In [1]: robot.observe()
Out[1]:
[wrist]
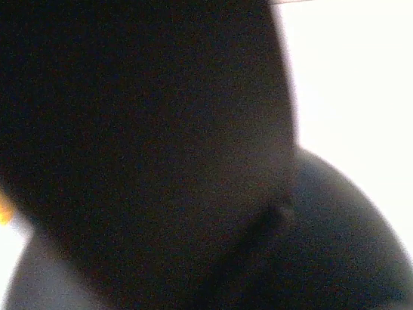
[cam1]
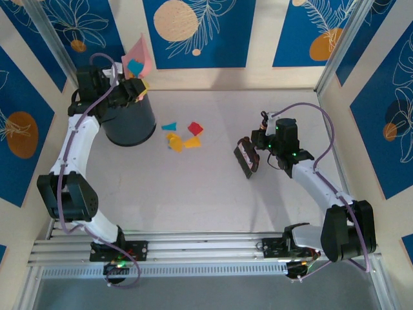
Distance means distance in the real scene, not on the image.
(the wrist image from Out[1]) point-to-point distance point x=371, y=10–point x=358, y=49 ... 6.8 centimetres
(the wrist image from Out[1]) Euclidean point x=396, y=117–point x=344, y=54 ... 9.7 centimetres
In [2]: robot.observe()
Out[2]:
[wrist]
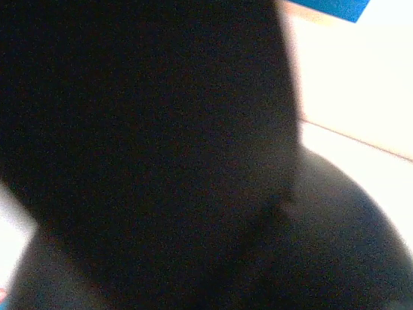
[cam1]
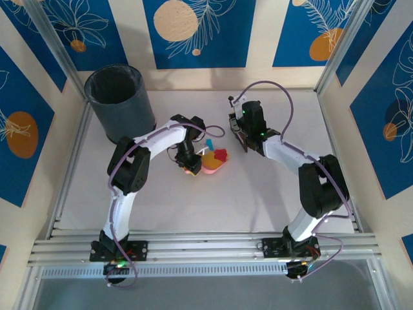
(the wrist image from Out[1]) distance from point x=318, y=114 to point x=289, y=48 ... 10.7 centimetres
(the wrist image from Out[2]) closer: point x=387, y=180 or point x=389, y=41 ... Point x=389, y=41
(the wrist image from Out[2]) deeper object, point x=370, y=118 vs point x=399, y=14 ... Point x=370, y=118
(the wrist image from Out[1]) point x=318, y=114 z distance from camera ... 31.0 centimetres
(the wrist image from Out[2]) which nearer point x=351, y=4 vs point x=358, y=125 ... Point x=351, y=4
